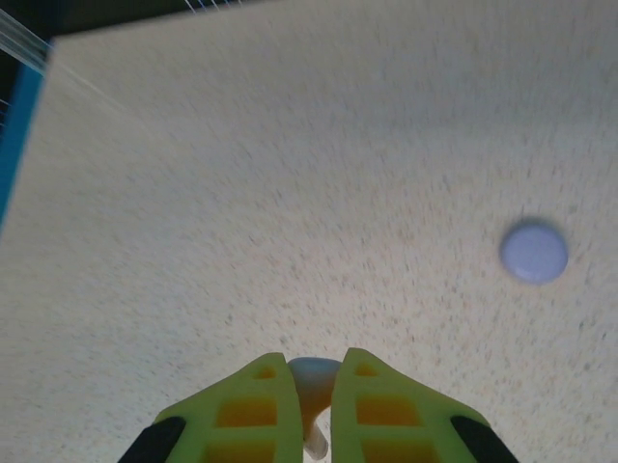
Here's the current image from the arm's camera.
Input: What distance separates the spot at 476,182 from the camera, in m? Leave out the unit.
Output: 0.349
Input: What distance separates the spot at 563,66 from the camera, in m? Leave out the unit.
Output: 0.350
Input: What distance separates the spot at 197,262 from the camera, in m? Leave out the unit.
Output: 0.423
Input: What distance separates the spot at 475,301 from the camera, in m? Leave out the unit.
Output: 0.326
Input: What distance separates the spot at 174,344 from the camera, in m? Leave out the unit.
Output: 0.408
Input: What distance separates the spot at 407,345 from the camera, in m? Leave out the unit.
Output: 0.334
